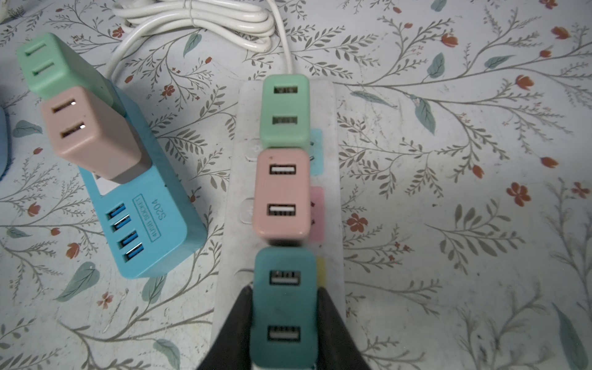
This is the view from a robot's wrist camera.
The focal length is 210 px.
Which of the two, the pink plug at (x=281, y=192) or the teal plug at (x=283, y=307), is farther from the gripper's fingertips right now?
pink plug

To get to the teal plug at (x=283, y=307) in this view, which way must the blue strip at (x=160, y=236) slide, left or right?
right

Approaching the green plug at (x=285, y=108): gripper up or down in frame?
up

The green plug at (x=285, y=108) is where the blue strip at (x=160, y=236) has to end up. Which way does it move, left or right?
right

